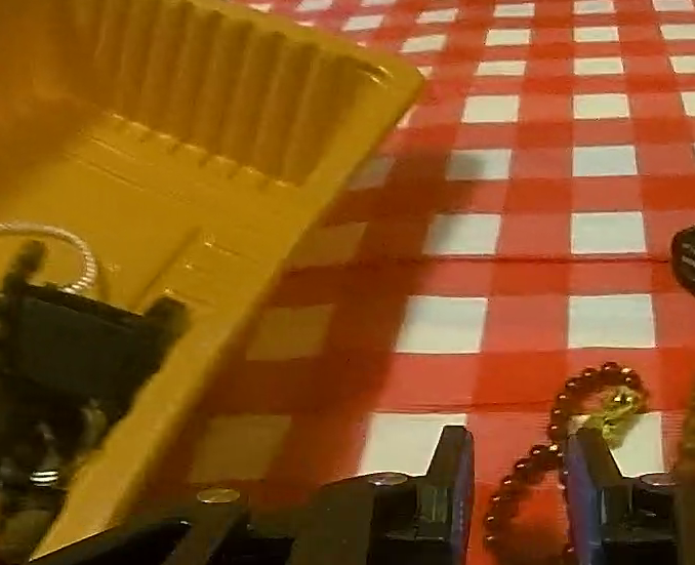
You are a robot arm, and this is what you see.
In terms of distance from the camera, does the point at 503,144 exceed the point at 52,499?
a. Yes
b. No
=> a.
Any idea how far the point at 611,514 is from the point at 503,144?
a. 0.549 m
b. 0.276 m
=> b.
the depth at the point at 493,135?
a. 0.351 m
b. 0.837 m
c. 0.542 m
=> a.
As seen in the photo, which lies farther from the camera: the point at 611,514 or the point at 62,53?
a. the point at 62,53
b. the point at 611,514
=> a.
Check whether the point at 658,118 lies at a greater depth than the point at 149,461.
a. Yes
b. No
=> a.
